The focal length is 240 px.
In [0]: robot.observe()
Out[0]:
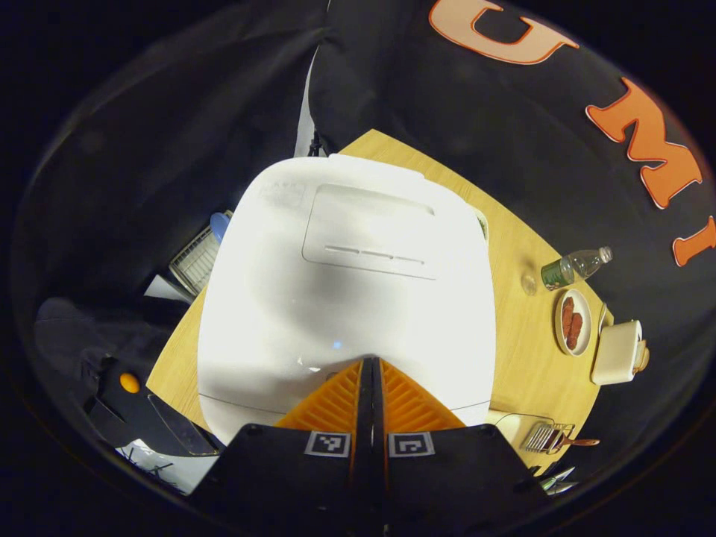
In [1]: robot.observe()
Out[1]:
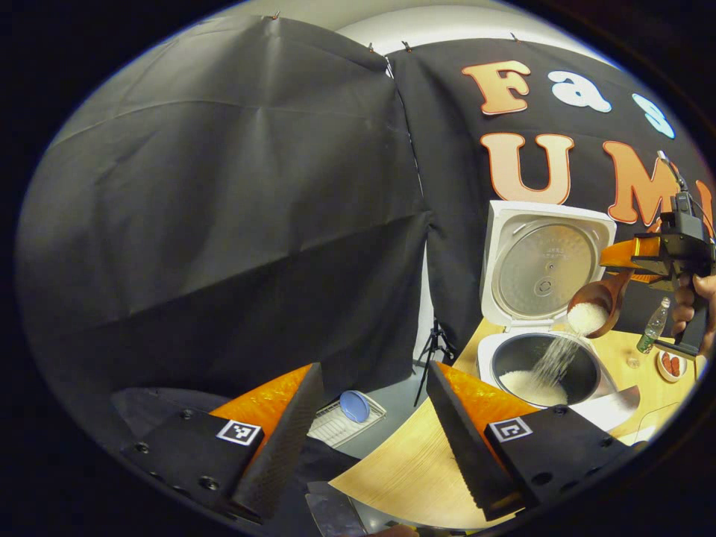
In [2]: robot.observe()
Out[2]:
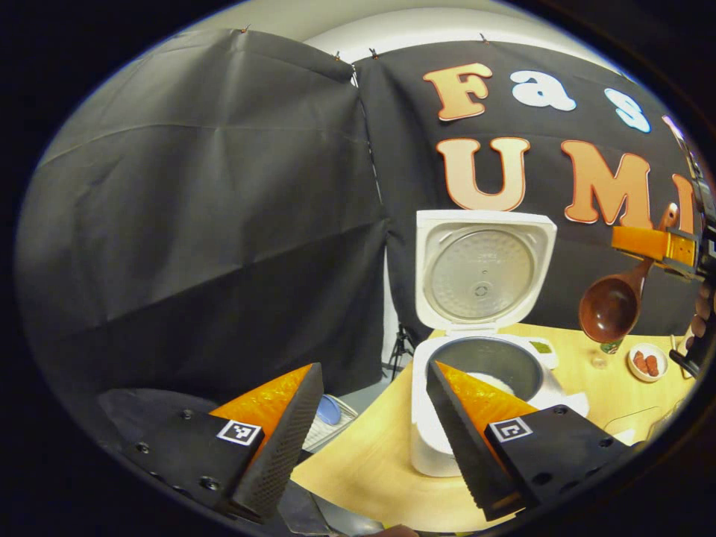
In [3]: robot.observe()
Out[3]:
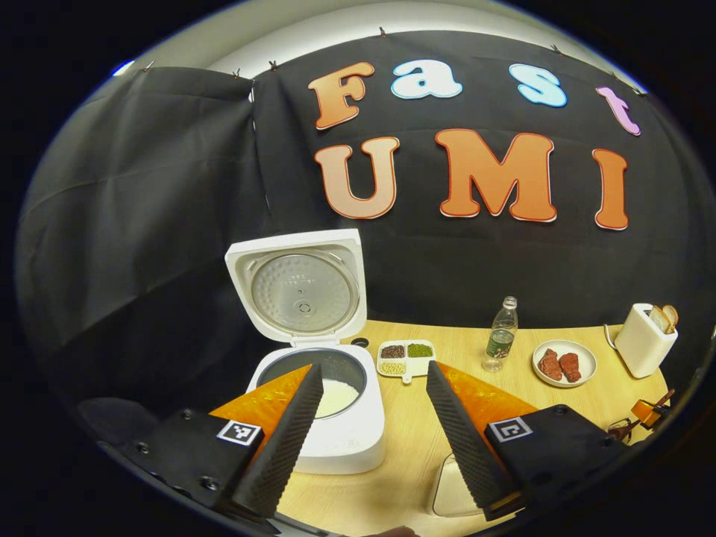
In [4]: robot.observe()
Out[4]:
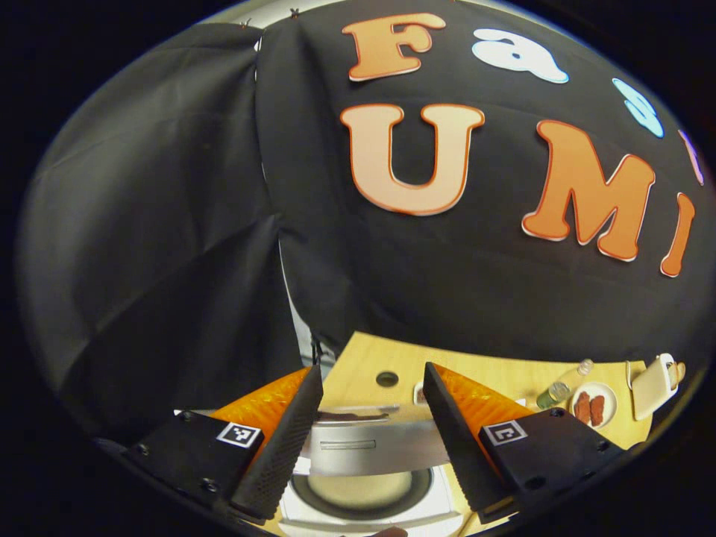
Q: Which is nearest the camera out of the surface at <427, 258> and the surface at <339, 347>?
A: The surface at <427, 258>
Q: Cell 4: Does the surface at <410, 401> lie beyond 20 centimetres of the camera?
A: Yes
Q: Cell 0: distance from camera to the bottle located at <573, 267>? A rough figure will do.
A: Approx. 32 centimetres
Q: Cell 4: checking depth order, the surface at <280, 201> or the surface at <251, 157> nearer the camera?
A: The surface at <251, 157>
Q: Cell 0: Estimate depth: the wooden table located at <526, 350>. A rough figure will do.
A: Approx. 39 centimetres
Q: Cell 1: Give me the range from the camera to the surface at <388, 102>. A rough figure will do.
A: Approx. 75 centimetres
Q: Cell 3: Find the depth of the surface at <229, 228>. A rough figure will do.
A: Approx. 84 centimetres
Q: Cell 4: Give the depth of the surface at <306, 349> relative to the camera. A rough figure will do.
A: Approx. 123 centimetres
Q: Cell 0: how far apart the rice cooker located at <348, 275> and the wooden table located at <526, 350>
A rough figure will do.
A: Approx. 47 centimetres
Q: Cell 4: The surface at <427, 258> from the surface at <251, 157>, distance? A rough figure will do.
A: Approx. 65 centimetres
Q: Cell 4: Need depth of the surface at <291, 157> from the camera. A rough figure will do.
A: Approx. 66 centimetres
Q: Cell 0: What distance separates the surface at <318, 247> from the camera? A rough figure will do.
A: Approx. 18 centimetres
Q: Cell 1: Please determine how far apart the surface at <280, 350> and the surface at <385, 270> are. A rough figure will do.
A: Approx. 50 centimetres
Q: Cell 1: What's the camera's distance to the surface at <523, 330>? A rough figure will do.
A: Approx. 38 centimetres
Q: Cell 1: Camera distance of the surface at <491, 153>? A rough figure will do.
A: Approx. 71 centimetres
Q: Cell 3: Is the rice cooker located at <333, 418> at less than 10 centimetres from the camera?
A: No
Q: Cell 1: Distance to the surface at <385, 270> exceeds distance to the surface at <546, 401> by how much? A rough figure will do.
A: Approx. 59 centimetres
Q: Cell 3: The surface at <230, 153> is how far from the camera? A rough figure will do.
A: Approx. 81 centimetres
